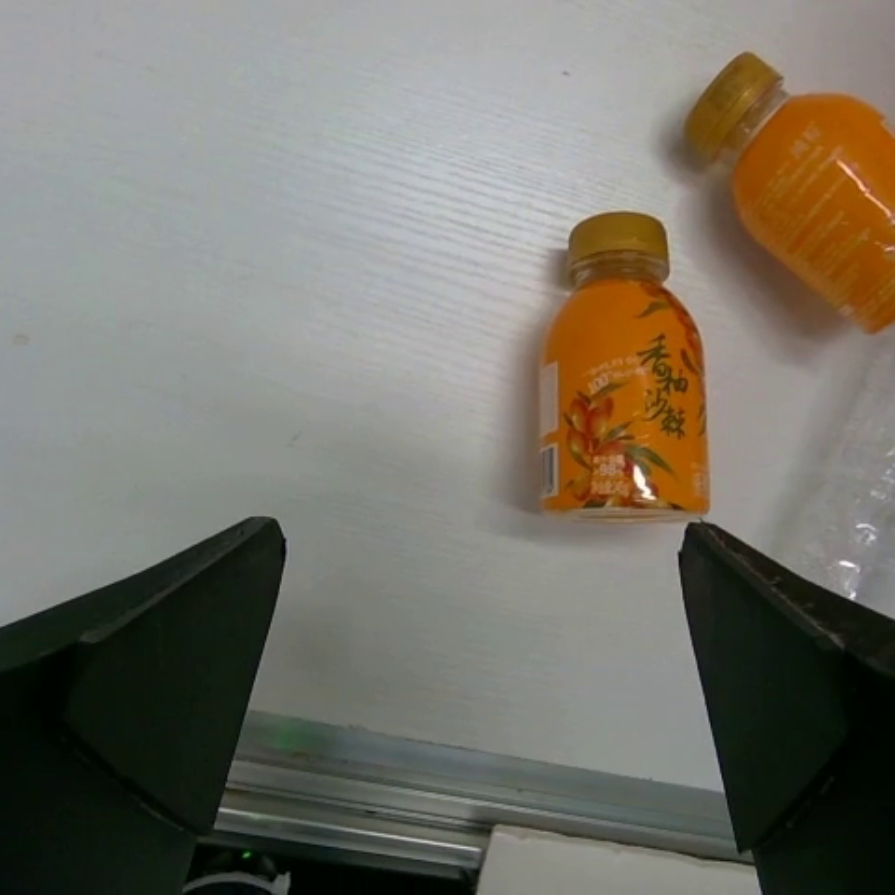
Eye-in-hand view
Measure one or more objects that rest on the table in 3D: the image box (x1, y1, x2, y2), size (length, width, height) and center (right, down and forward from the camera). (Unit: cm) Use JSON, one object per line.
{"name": "orange bottle", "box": [539, 213, 709, 520], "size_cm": [10.9, 5.5, 7.6], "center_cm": [6.1, -3.2, 27.6]}

